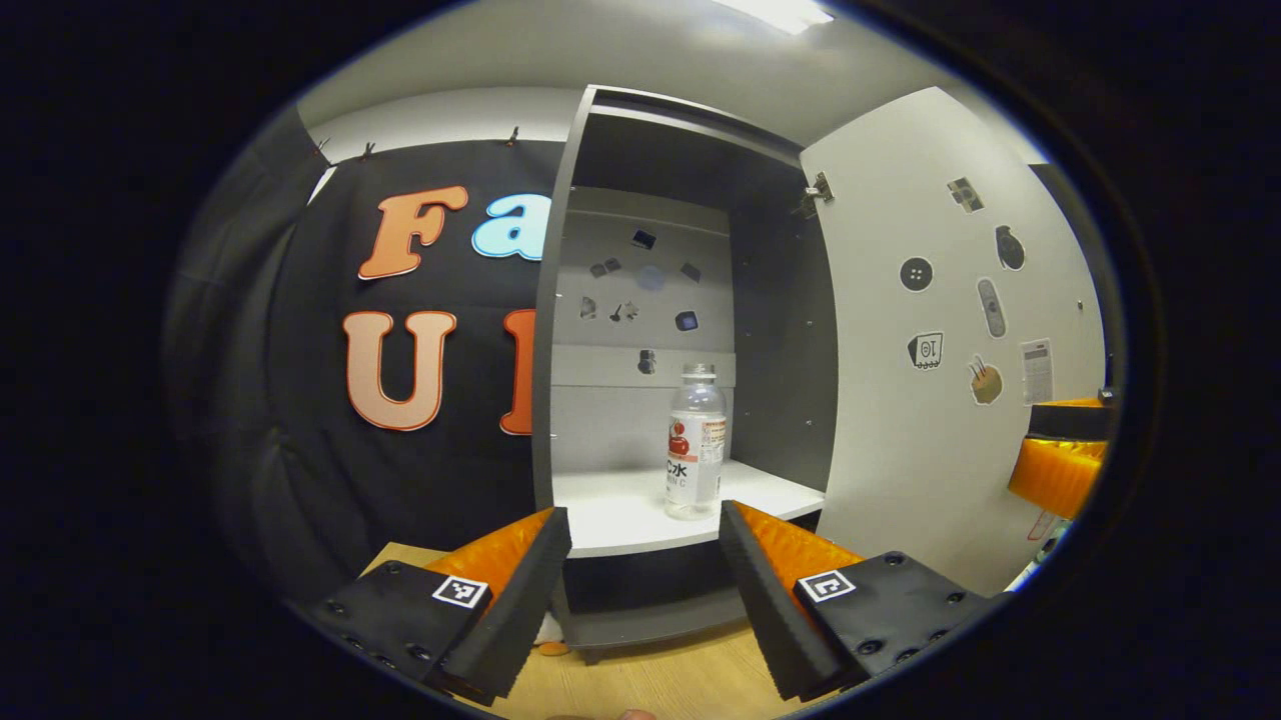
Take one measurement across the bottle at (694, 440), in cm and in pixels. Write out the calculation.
Actual span ≈ 6.2 cm
Edges: (667, 440), (723, 442)
Apparent span = √((723 - 667)² + (442 - 440)²) = 56 px
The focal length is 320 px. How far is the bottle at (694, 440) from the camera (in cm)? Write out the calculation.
Distance = focal length × actual span / apparent span = 320 × 6.2 / 56 = 35.4 cm
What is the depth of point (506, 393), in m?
0.654
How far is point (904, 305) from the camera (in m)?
0.247
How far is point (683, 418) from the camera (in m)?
0.335
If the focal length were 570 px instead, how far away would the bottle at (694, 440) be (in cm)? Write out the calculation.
Distance = focal length × actual span / apparent span = 570 × 6.2 / 56 = 63.1 cm
